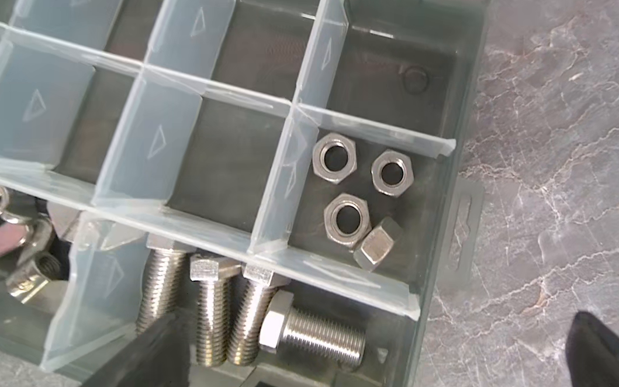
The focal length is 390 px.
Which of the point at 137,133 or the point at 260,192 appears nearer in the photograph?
the point at 137,133

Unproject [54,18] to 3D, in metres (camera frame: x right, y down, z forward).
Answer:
(-0.133, -0.088, 0.222)

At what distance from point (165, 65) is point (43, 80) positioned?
3.06 inches

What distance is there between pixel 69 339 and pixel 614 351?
203mm

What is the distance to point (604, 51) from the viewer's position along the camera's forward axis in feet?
0.628

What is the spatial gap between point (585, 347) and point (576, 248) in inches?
5.37

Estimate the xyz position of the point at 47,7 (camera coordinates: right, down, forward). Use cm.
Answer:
(-13.3, -9.2, 21.6)

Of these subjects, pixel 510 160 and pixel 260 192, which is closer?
pixel 510 160

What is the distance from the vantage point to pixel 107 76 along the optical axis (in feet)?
0.846

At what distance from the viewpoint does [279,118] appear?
9.10 inches

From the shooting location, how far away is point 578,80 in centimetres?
19.5

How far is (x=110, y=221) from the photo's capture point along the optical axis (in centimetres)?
20.3

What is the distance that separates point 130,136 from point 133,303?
0.294ft

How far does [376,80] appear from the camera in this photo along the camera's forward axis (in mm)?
218

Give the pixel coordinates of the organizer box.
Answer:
[438,220]

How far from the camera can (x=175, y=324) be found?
10.0 cm

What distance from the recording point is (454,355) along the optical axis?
20.8cm
